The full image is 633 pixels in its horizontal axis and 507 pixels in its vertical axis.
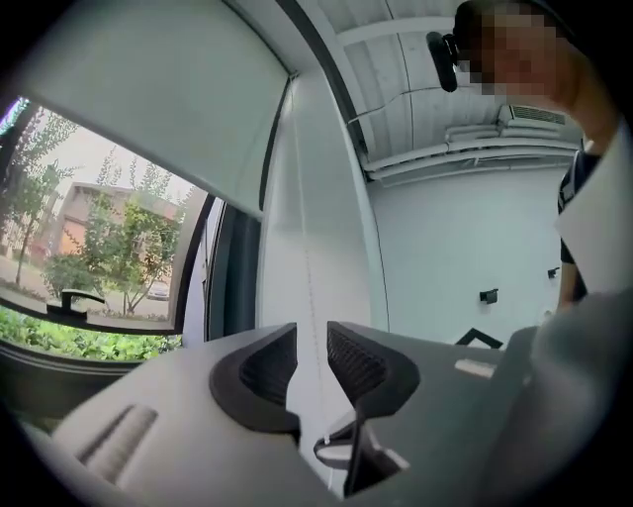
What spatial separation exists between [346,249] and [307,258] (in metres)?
0.073

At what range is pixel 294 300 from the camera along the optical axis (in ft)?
0.831

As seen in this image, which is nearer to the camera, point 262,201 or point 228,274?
point 228,274

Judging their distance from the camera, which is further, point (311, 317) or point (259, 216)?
point (259, 216)

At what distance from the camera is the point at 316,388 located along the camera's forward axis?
0.627 feet

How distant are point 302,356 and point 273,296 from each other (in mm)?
122

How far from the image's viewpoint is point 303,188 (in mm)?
308

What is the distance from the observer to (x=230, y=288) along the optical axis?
0.278m

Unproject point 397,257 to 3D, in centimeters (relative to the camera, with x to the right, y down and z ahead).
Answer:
(89.9, 7.3, 148.6)

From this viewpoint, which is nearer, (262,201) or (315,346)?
(315,346)

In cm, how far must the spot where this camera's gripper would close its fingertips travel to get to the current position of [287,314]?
16.4

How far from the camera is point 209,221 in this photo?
1.251ft

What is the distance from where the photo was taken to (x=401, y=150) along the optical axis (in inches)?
61.29

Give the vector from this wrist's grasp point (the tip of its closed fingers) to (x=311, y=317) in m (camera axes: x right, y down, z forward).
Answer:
(-0.012, 0.053, 0.119)

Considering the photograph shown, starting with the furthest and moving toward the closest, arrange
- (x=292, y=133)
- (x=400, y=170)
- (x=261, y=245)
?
(x=400, y=170) → (x=292, y=133) → (x=261, y=245)

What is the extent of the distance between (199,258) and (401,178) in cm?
226.7

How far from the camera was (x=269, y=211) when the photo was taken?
1.138 ft

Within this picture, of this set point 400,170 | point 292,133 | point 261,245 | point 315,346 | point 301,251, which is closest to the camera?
point 315,346

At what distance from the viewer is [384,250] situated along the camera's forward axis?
1.574m

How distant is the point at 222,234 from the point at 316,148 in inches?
11.69

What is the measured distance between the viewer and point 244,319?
0.262 m

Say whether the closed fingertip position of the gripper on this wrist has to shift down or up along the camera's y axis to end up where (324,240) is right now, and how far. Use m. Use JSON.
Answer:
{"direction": "up", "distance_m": 0.072}

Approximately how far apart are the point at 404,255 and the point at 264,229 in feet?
5.129

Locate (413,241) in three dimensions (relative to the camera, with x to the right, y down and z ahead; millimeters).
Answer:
(1103, -111, 1462)

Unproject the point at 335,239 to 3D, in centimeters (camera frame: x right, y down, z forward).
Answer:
(3.6, -2.0, 24.0)

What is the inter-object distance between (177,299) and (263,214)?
1.148 feet

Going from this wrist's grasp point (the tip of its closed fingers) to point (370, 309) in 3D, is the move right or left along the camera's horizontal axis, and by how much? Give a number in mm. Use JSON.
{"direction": "right", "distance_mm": 69}
